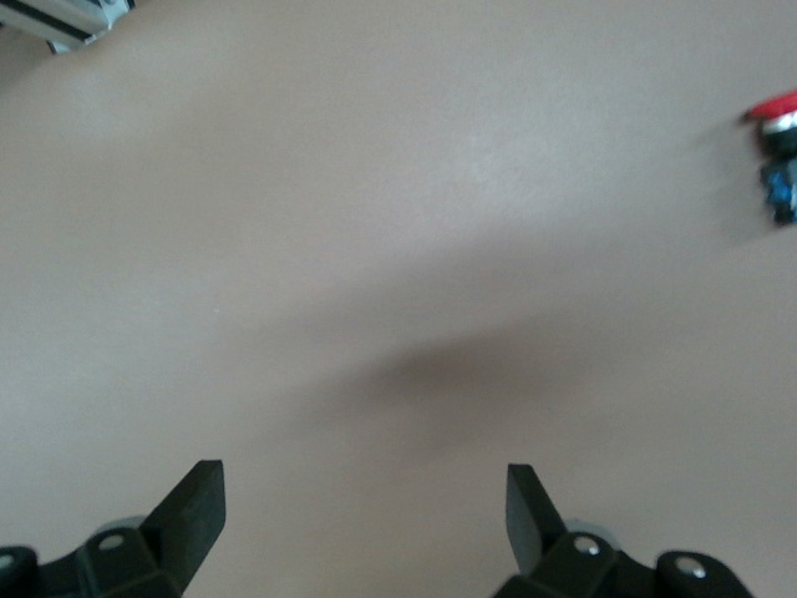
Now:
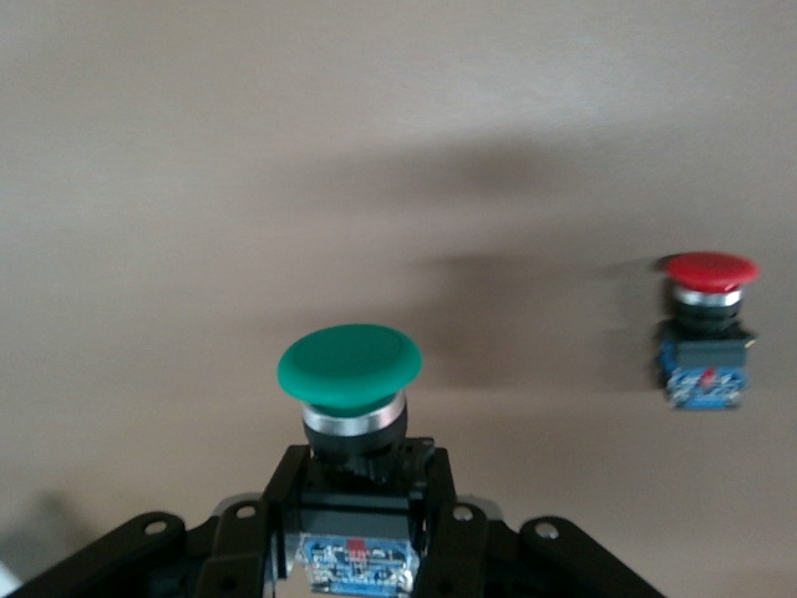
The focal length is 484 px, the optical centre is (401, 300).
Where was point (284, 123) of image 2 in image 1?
[402, 111]
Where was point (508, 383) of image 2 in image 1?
[645, 268]
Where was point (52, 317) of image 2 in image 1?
[219, 347]
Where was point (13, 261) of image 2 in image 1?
[180, 305]
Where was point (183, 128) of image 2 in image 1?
[319, 141]
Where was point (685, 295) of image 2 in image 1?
[777, 125]
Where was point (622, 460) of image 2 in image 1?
[771, 307]
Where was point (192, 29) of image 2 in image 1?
[316, 64]
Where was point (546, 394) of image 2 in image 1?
[681, 267]
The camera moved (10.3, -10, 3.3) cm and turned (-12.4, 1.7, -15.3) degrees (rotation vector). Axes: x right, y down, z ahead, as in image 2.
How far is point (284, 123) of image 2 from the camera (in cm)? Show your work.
Match in image 1: (402, 111)
Lens distortion: small
Without the rotation = (402, 111) rotated by (12.4, -1.7, 15.3) degrees = (458, -15)
Shift in x = 458 - 284 = 174 px
Pixels from centre = 458 - 401 = 57 px
Depth = (focal length · move right - pixels from centre · move ahead) / shift = (484 · 10.3 - 57 · 3.3) / 174 = (4985.2 - 188.1) / 174 = 4797.1 / 174 = 27.6 cm
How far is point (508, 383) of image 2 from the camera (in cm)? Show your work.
Match in image 1: (645, 268)
Lens distortion: small
Without the rotation = (645, 268) rotated by (12.4, -1.7, 15.3) degrees = (647, 228)
Shift in y = 228 - 383 = -155 px
Pixels from centre = 228 - 300 = -72 px
Depth = (focal length · move down - pixels from centre · move ahead) / shift = (484 · (-10) - (-72) · 3.3) / (-155) = (-4840 - (-237.6)) / (-155) = -4602.4 / (-155) = 29.7 cm
